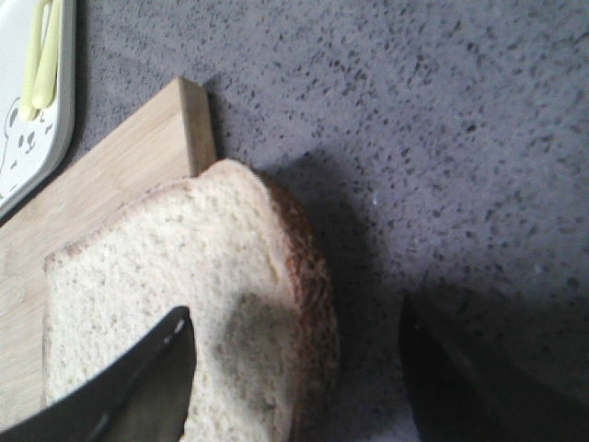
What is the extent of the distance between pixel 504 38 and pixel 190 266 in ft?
0.383

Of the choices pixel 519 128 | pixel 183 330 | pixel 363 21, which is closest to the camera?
pixel 183 330

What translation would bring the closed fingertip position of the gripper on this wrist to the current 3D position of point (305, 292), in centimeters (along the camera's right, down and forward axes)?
(0.1, -1.0, 0.3)

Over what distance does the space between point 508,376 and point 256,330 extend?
0.219 feet

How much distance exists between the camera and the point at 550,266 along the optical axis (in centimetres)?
11.1

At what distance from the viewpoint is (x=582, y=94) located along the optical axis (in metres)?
0.116

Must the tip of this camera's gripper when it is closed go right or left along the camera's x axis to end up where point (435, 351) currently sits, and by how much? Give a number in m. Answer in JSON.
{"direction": "right", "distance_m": 0.025}

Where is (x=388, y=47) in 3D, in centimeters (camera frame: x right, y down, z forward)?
(3.3, -5.6, 15.7)

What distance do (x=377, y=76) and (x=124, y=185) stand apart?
12.8 cm

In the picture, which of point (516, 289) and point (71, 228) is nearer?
point (516, 289)

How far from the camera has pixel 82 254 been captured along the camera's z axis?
0.190 meters

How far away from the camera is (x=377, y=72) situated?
0.157 meters

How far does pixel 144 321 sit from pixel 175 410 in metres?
0.065

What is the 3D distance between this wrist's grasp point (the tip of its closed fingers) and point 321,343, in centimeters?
0.6

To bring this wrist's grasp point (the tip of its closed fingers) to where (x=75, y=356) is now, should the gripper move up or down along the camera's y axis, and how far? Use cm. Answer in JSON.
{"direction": "down", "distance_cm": 2.5}

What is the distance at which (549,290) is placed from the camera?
110 mm

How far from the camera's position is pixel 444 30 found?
14.4 centimetres

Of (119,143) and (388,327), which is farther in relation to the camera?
(119,143)

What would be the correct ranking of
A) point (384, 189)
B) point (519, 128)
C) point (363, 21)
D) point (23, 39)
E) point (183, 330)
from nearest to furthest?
1. point (183, 330)
2. point (519, 128)
3. point (384, 189)
4. point (363, 21)
5. point (23, 39)

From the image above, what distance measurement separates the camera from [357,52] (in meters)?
0.165

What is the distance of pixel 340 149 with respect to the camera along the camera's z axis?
0.160 metres

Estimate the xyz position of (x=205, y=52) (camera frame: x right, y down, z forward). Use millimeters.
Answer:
(-43, -79, 226)

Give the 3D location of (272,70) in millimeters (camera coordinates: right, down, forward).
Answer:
(-8, -59, 191)

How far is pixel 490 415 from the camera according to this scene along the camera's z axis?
0.066 m

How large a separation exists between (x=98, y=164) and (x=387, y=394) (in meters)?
0.181

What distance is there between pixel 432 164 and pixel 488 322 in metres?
0.048

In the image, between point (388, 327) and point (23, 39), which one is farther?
point (23, 39)
